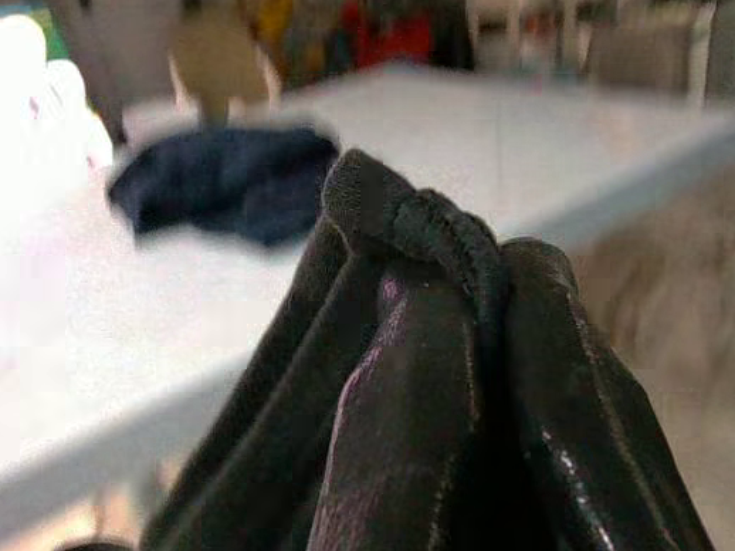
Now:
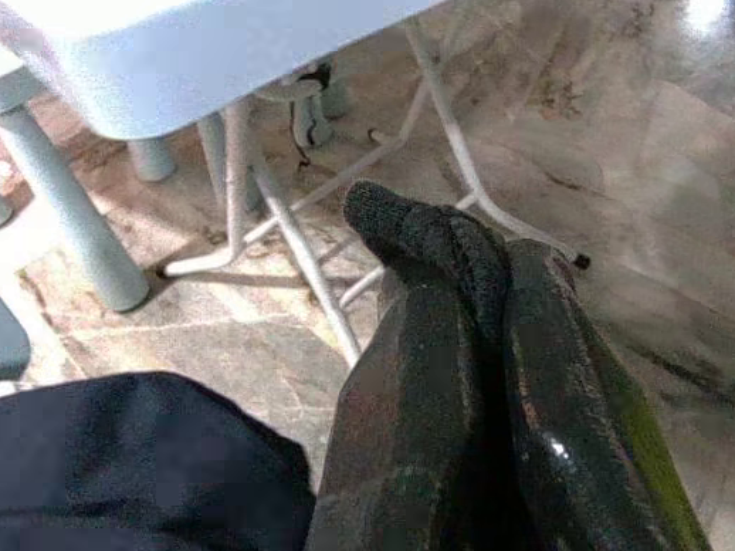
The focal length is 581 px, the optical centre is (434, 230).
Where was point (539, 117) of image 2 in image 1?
hidden
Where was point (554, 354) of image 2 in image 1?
on the gripper
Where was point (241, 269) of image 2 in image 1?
hidden
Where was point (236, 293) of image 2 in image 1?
hidden
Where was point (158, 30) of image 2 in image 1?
out of view
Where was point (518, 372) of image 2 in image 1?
on the gripper
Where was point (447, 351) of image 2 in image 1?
on the gripper
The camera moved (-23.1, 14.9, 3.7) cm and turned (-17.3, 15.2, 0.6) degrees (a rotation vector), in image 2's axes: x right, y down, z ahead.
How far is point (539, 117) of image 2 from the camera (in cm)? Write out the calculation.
Same point in image 1: hidden, so can't triangulate
Depth ≈ 131.0 cm
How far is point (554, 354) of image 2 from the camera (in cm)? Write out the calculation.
Same point in image 1: it moves with the camera, so can't triangulate
Depth ≈ 6.2 cm
